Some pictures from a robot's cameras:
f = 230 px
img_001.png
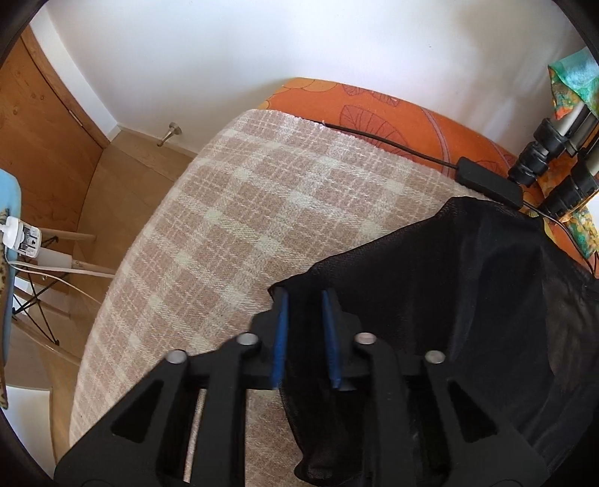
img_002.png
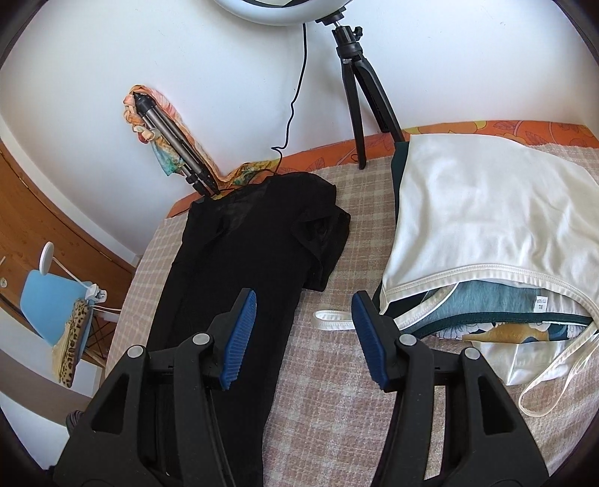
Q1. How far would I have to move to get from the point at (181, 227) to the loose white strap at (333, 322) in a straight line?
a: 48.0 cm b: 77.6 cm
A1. a: 48.0 cm

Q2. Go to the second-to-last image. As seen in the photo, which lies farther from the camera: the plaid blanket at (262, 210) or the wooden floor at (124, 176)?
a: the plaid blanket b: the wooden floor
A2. b: the wooden floor

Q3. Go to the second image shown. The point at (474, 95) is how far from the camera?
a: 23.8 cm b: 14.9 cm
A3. a: 23.8 cm

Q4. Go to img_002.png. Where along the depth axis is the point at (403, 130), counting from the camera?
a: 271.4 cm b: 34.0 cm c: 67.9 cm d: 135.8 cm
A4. b: 34.0 cm

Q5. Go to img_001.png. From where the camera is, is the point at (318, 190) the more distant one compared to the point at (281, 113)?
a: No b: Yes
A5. a: No

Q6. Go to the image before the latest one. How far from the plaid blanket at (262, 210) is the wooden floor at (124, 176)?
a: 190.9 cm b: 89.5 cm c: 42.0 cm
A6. b: 89.5 cm

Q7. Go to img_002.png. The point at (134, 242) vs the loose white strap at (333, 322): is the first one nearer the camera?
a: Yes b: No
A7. b: No

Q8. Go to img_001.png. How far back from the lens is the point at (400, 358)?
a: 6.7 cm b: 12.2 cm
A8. a: 6.7 cm

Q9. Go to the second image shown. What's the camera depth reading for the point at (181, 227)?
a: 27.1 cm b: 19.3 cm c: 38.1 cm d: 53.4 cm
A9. d: 53.4 cm

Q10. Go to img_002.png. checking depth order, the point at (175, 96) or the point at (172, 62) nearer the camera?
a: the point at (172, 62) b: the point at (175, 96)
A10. a: the point at (172, 62)

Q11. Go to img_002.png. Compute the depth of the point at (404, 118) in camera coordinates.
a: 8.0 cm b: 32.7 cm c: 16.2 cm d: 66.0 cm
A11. b: 32.7 cm

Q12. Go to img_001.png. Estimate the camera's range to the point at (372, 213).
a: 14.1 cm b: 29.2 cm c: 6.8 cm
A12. a: 14.1 cm

